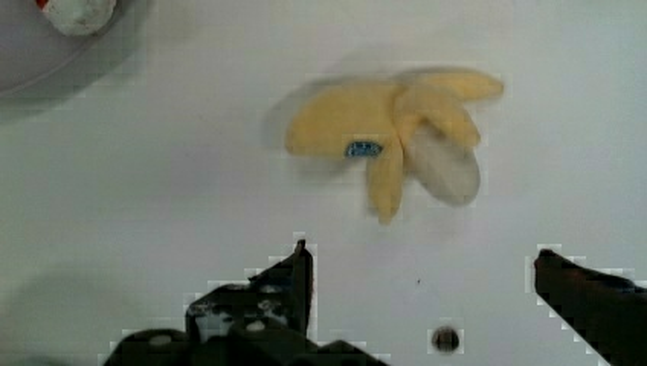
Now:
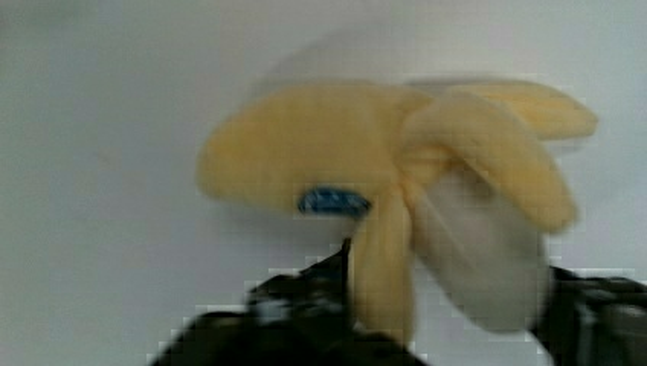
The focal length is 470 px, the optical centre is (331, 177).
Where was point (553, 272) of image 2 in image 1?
on the gripper
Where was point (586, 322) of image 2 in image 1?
on the gripper
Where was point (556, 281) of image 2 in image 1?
on the gripper
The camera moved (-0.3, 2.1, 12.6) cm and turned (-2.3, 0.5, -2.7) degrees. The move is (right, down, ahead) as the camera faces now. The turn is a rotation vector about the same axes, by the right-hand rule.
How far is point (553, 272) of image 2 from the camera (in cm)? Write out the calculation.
Same point in image 1: it moves with the camera, so can't triangulate
Depth by eye: about 13.9 cm
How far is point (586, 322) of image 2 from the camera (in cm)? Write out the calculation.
Same point in image 1: it moves with the camera, so can't triangulate
Depth by eye: about 11.9 cm
